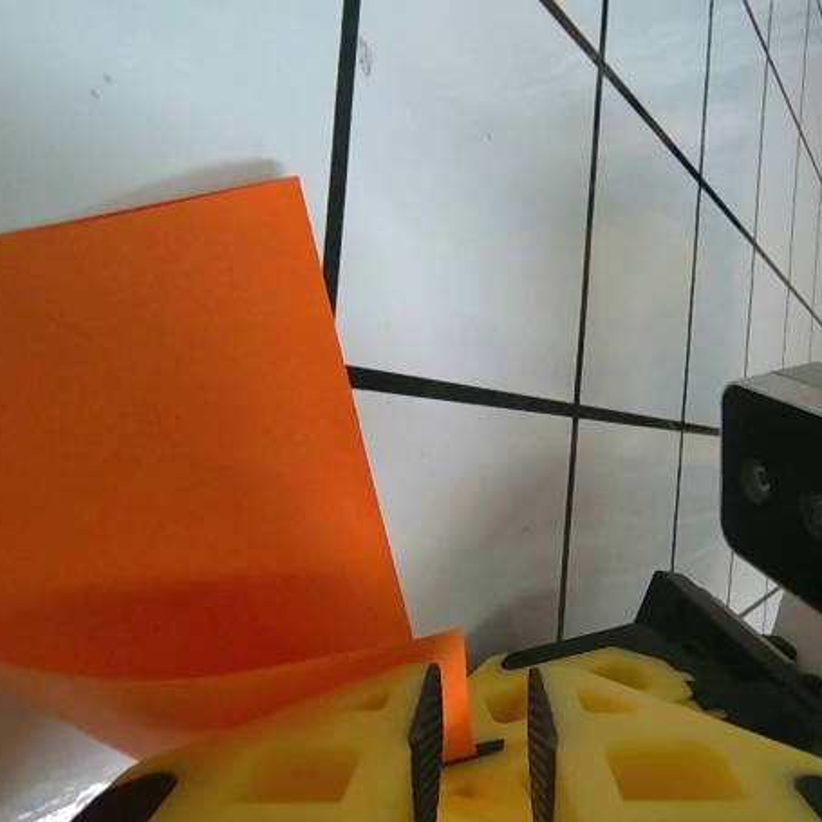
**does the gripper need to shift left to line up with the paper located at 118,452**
Yes.

